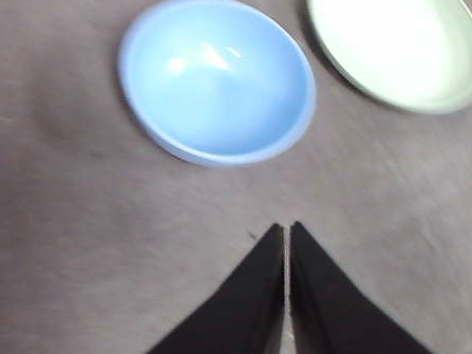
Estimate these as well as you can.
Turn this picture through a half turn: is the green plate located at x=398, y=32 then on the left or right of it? left
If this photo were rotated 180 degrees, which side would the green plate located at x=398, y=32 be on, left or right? left
